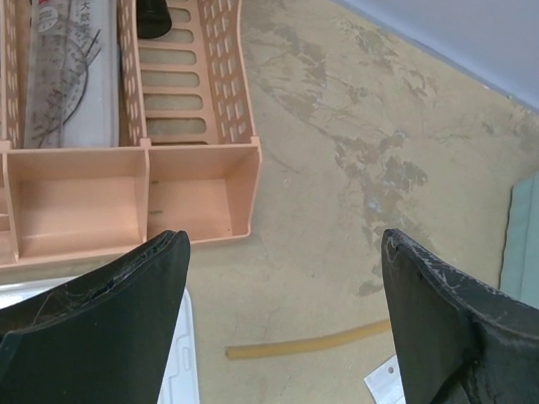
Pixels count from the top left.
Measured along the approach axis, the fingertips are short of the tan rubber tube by 6.9 centimetres.
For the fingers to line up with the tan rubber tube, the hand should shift 3.0 centimetres to the right.
